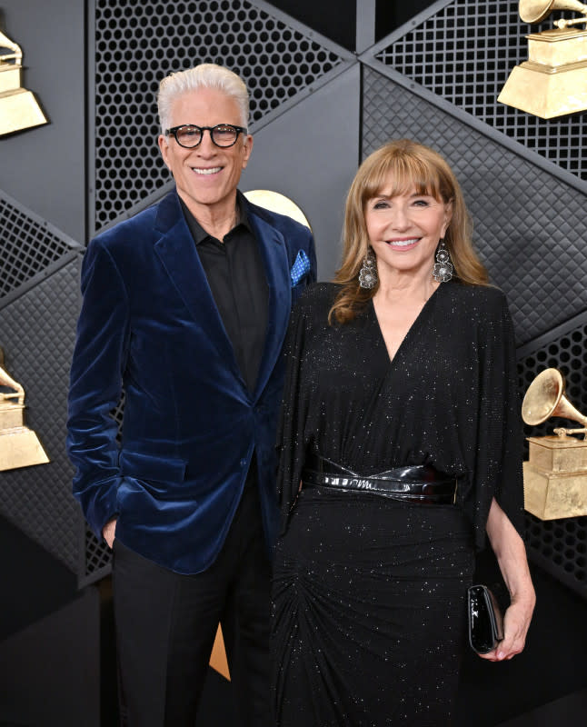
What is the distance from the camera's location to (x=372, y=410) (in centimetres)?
178

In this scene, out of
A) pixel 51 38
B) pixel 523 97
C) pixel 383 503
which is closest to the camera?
pixel 383 503

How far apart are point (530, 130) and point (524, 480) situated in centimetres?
99

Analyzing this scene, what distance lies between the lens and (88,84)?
2785 mm

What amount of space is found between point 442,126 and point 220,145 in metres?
0.80

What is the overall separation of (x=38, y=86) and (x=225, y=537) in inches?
65.7

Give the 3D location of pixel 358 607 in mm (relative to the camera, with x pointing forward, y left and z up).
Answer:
(1770, -132, -497)

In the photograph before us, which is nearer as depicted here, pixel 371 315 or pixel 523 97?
pixel 371 315

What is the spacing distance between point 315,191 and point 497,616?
4.49ft

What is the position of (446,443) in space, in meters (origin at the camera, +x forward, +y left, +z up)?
(1.75, -0.31, -0.16)

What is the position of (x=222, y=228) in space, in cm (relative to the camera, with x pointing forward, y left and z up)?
(205, 17, 32)

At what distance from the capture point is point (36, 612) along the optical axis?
3143 mm

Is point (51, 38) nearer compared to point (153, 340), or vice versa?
point (153, 340)

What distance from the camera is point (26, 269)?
306 cm

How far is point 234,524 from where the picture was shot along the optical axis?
6.68ft

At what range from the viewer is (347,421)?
180 cm

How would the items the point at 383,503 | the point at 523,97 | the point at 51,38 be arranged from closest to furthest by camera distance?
the point at 383,503 < the point at 523,97 < the point at 51,38

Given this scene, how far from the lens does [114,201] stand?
2.84 m

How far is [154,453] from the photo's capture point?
79.6 inches

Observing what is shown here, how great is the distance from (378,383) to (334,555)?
14.4 inches

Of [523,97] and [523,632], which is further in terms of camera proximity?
[523,97]

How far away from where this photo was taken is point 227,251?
2.06 meters

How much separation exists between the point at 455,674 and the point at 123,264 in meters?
1.14
